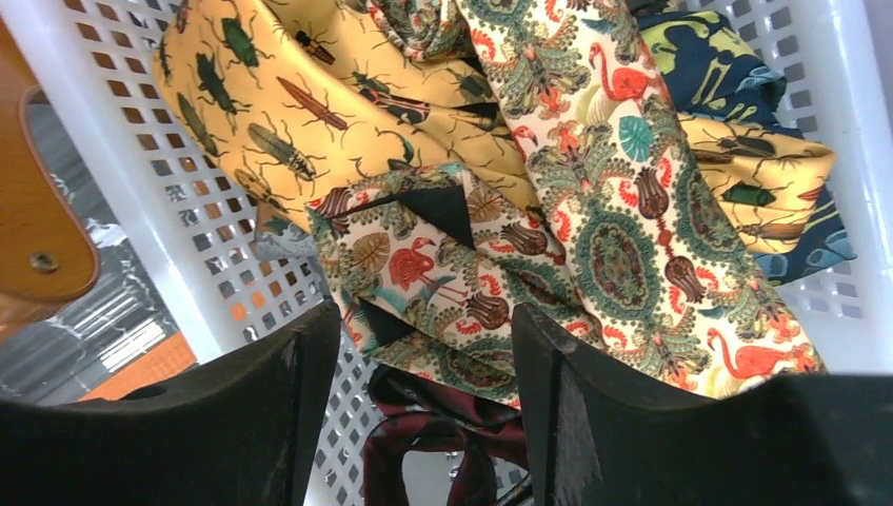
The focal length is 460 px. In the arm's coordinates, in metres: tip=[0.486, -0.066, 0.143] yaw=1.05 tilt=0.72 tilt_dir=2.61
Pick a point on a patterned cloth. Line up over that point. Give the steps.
Patterned cloth: at (637, 266)
Where the gripper would land: (424, 302)
Gap right in the image ≈ 0.073 m
Gap up in the image ≈ 0.013 m
Image right, in the arm's axes = (cos(yaw), sin(yaw)) = (cos(1.05), sin(1.05)) = (0.498, 0.867)
Image up, in the arm's axes = (-sin(yaw), cos(yaw)) = (-0.867, 0.498)
Move = gap right × image right + gap up × image up = 0.073 × (0.498, 0.867) + 0.013 × (-0.867, 0.498) = (0.025, 0.070) m
Target = tip + move = (0.486, -0.066) + (0.025, 0.070) = (0.511, 0.004) m
Length of the move = √(0.025² + 0.070²) = 0.074 m
Lined up before moving (within 0.02 m)? 0.074 ≥ 0.02, so no
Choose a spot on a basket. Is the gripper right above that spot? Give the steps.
Basket: at (234, 295)
Where the gripper would land: (424, 302)
Gap right in the image ≈ -0.075 m
Gap up in the image ≈ -0.002 m
Image right, in the arm's axes = (cos(yaw), sin(yaw)) = (cos(1.05), sin(1.05)) = (0.498, 0.867)
Image up, in the arm's axes = (-sin(yaw), cos(yaw)) = (-0.867, 0.498)
Move = gap right × image right + gap up × image up = -0.075 × (0.498, 0.867) + (-0.002) × (-0.867, 0.498) = (-0.036, -0.066) m
Target = tip + move = (0.486, -0.066) + (-0.036, -0.066) = (0.450, -0.132) m
Length of the move = √((-0.036)² + (-0.066)²) = 0.075 m
Lined up (within 0.02 m)? 0.075 ≥ 0.02, so no
